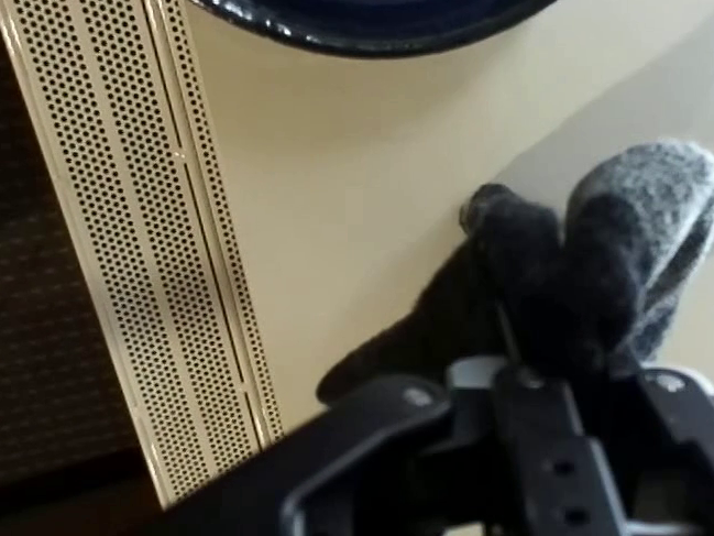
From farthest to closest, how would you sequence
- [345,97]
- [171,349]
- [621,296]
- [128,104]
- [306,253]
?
1. [171,349]
2. [128,104]
3. [306,253]
4. [345,97]
5. [621,296]

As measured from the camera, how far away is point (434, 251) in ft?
1.021

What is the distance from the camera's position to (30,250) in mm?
1117

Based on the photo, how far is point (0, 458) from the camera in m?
1.239

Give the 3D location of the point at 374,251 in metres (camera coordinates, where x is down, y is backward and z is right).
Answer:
(-0.006, -0.309, 0.007)

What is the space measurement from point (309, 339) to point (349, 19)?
5.47 inches

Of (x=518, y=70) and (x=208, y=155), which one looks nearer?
(x=518, y=70)

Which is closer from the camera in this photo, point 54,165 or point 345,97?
point 345,97

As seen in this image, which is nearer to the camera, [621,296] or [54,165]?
[621,296]

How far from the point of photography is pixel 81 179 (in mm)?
460

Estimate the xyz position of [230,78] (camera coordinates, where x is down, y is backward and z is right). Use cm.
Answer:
(-6.5, -27.8, -4.3)

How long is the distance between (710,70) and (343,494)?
25.4cm

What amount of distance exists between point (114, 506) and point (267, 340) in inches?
34.87

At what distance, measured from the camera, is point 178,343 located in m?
0.509

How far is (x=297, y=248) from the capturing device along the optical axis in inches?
12.03

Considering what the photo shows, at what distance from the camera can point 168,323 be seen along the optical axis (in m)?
0.501

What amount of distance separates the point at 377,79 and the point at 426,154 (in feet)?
0.108

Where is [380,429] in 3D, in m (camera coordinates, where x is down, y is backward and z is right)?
(0.022, -0.111, 0.003)

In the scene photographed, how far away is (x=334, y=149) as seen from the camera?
0.952ft

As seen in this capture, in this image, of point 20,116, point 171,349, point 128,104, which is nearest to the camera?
point 128,104

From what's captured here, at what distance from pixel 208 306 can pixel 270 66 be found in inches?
9.85

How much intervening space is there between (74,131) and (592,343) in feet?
1.236

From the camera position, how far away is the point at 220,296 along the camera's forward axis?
503 millimetres
